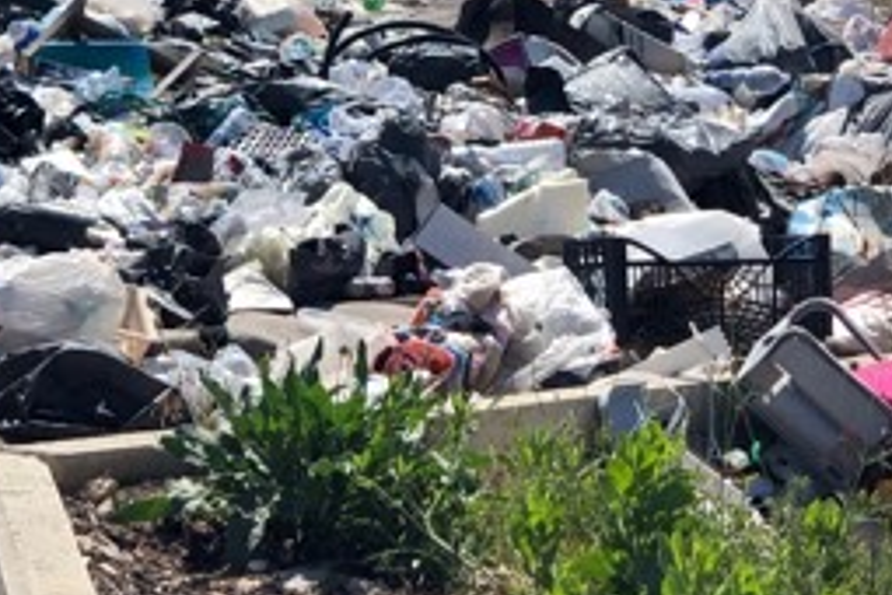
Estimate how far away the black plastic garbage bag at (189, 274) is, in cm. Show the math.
Opposite edges: (195, 221), (195, 326)
True size ≈ 31.2 cm
Size in pixels = 326 - 221 = 105 px
Focal length ≈ 2370 px
Depth = focal length · true size / size in pixels = 2370 · 31.2 / 105 = 704.2 cm
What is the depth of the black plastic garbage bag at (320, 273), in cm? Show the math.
Opposite edges: (286, 269), (365, 268)
True size ≈ 23.4 cm
Size in pixels = √((365 - 286)² + (269 - 268)²) = 79 px
Depth = focal length · true size / size in pixels = 2370 · 23.4 / 79 = 702.0 cm
